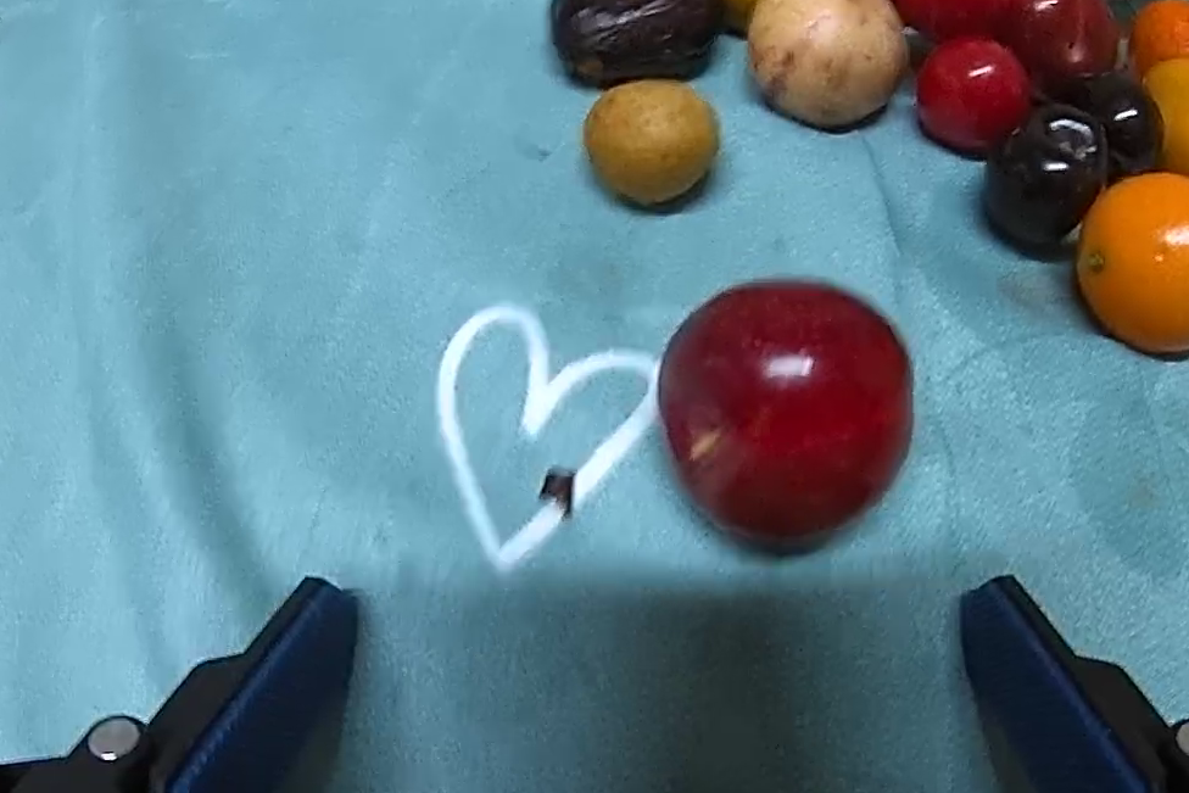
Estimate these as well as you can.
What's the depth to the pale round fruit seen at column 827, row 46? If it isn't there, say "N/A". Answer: 0.154 m.
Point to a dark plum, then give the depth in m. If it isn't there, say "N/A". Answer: column 1047, row 177, 0.135 m
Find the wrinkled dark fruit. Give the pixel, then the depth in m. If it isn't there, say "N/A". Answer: column 635, row 6, 0.163 m
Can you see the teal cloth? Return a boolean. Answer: True
